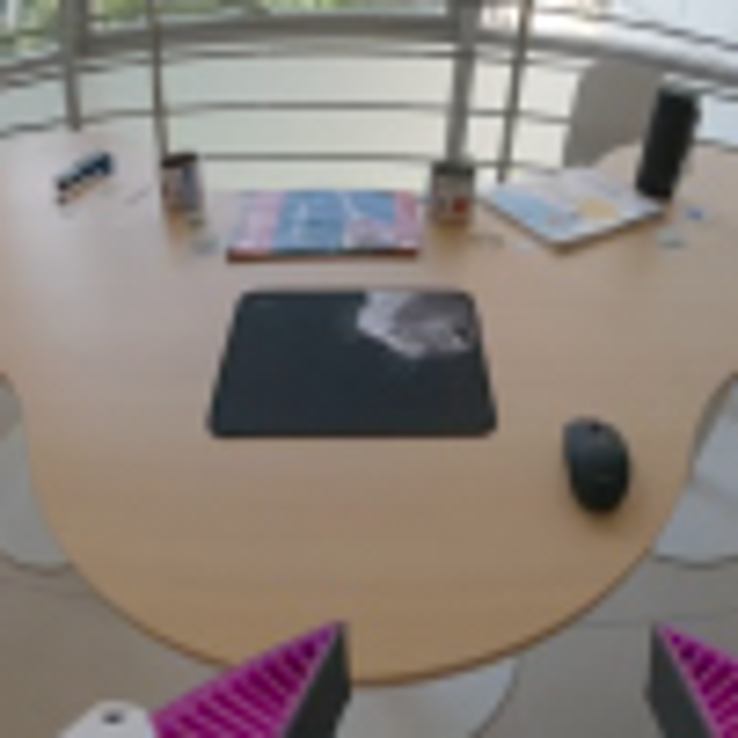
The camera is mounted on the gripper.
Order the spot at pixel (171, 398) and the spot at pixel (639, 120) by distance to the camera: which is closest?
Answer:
The spot at pixel (171, 398)
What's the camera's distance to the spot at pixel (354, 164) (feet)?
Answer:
7.6 ft
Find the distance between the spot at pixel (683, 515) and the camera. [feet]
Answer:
4.7 ft
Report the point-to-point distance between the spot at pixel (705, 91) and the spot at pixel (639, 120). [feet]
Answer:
2.1 ft
